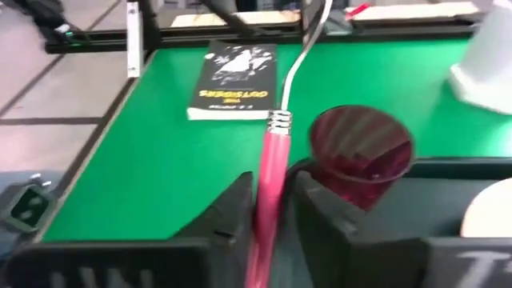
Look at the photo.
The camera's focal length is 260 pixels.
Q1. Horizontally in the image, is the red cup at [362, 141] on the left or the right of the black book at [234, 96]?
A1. Right.

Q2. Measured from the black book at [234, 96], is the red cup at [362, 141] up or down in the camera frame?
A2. Down.

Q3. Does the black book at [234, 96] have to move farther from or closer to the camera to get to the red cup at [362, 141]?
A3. Closer.

